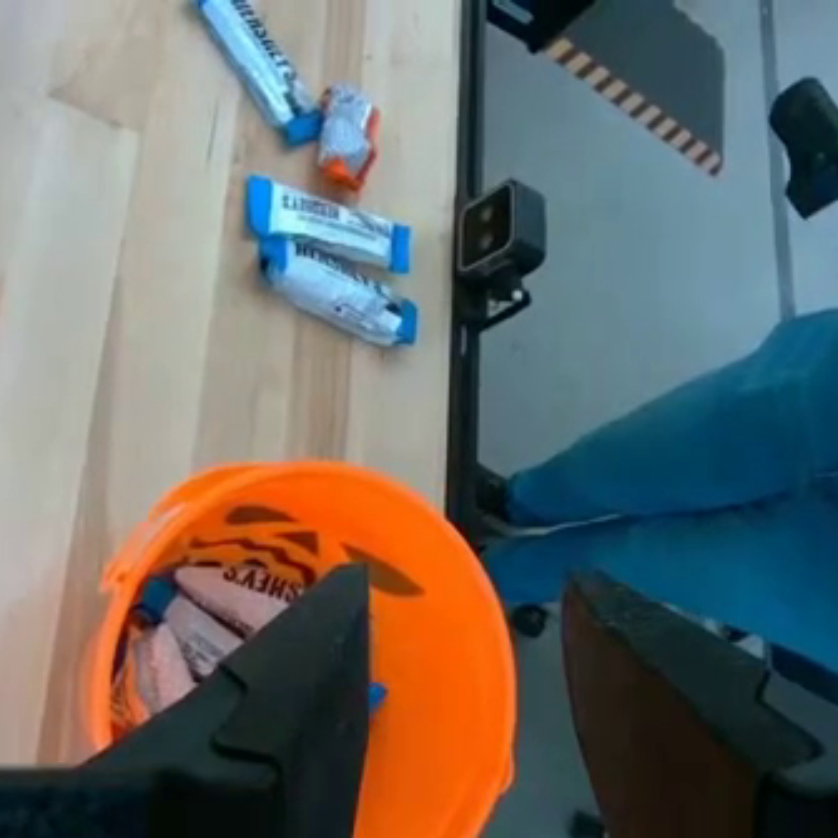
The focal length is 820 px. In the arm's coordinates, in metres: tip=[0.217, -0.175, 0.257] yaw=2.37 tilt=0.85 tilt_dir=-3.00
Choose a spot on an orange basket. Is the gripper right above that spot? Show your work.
Orange basket: at (297, 518)
Where the gripper would land: (40, 665)
Gap right in the image ~ 0.074 m
Gap up in the image ~ 0.056 m
Image right, in the arm's axes = (cos(yaw), sin(yaw)) = (cos(2.37), sin(2.37)) = (-0.717, 0.697)
Image up, in the arm's axes = (-sin(yaw), cos(yaw)) = (-0.697, -0.717)
Move = gap right * image right + gap up * image up = 0.074 * (-0.717, 0.697) + 0.056 * (-0.697, -0.717) = (-0.092, 0.011) m
Target = tip + move = (0.217, -0.175) + (-0.092, 0.011) = (0.125, -0.164) m
Distance to move = sqrt((-0.092)**2 + 0.011**2) = 0.093 m
Lined up (within 0.02 m)? 0.093 >= 0.02, so no
